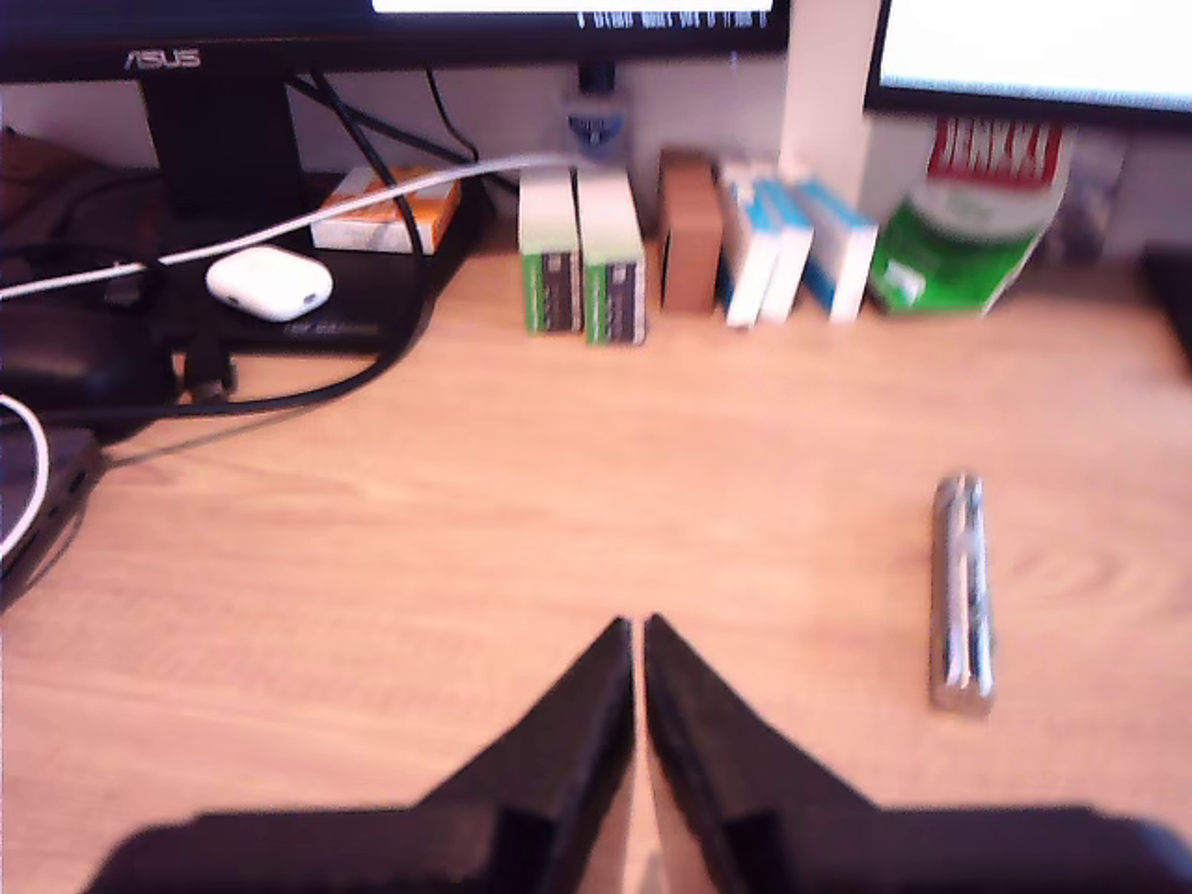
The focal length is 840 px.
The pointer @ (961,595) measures 1.8 centimeters across.
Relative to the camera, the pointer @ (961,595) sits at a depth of 27.5 centimeters.
